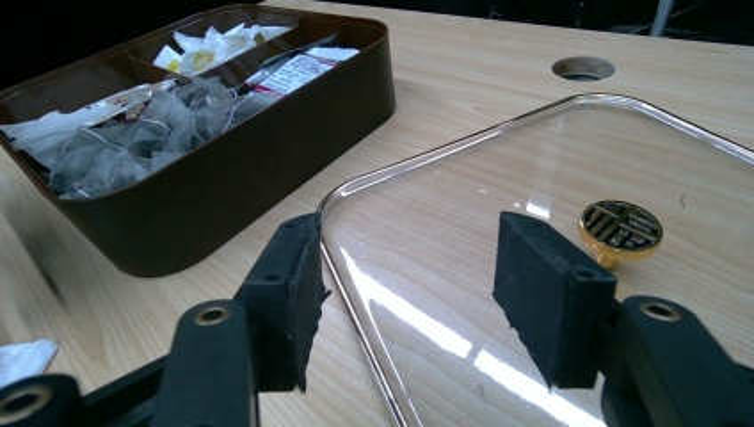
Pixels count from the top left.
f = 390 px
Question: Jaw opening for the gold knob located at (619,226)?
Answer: 3 cm

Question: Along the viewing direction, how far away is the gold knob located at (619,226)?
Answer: 17 cm

